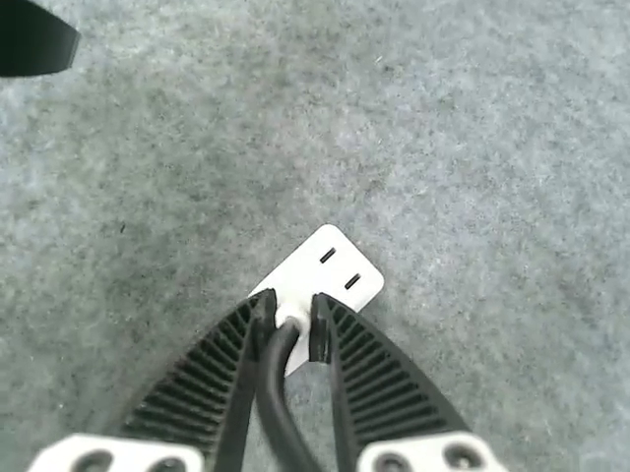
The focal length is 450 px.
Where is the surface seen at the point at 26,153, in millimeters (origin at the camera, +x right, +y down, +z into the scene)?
(-112, -31, 177)

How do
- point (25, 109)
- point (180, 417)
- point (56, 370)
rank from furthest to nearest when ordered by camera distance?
point (25, 109) > point (56, 370) > point (180, 417)

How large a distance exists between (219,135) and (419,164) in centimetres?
8.7

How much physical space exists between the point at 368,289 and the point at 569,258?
0.281ft

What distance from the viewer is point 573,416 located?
166mm

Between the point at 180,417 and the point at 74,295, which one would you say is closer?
the point at 180,417

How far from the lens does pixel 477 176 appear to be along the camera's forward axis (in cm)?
18.9

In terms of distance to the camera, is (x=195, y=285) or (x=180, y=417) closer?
(x=180, y=417)

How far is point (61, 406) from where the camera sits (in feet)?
0.497

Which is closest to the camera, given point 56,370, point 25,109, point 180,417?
point 180,417

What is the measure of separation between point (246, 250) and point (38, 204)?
8.1 cm

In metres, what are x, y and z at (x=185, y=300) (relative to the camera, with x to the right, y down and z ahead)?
(-0.047, 0.026, 0.168)

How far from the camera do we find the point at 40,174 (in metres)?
0.175

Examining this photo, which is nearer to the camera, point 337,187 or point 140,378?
point 140,378

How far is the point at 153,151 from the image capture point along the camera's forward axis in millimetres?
186

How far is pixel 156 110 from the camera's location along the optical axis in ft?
0.633

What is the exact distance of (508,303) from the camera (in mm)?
174

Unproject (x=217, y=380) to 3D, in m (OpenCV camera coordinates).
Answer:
(-0.019, 0.031, 0.094)

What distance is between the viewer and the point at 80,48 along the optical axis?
0.199 metres

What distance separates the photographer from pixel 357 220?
0.183 meters

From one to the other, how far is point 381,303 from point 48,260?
125 millimetres

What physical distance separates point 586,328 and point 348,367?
12.4 centimetres

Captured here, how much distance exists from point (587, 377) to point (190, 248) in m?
0.160
